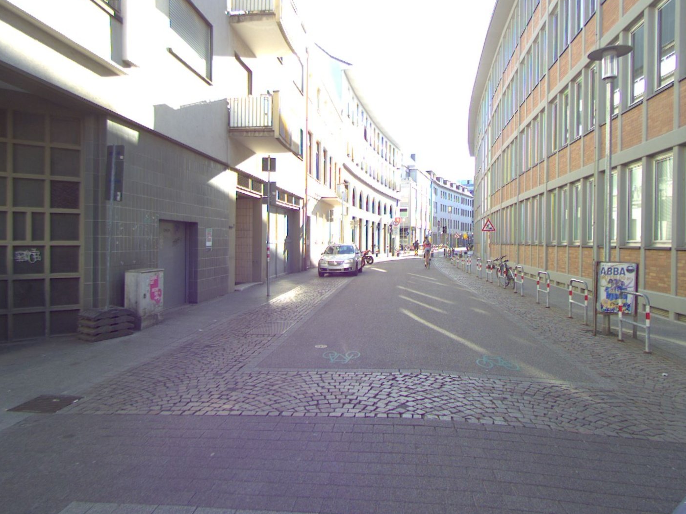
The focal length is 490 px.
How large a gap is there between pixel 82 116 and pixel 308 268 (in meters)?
17.8

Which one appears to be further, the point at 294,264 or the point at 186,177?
the point at 294,264

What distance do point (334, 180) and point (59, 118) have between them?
91.3ft

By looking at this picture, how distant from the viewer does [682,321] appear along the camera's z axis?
31.0 ft

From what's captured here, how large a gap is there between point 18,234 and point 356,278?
13.5m

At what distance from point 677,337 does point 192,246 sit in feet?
32.5

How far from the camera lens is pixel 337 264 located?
2121cm

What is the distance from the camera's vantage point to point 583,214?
1503cm

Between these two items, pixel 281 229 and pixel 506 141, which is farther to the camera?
pixel 506 141

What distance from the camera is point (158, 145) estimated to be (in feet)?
31.5

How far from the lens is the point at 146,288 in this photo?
27.8 ft

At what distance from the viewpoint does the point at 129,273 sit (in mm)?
8348

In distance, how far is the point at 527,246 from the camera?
73.5 ft

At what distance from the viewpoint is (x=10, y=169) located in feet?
23.5

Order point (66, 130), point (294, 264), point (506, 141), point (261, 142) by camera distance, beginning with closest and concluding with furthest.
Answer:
point (66, 130), point (261, 142), point (294, 264), point (506, 141)

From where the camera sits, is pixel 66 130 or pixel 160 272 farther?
pixel 160 272

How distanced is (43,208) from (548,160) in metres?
16.9

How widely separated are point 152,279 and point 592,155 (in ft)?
41.1

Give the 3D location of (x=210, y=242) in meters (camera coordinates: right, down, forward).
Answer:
(-3.43, -0.37, 12.38)

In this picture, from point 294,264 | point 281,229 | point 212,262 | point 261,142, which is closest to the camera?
point 212,262

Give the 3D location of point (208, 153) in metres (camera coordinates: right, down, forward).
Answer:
(-3.36, -2.50, 11.95)

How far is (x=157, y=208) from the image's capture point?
967 cm

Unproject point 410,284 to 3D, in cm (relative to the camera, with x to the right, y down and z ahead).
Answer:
(219, 87, 1609)
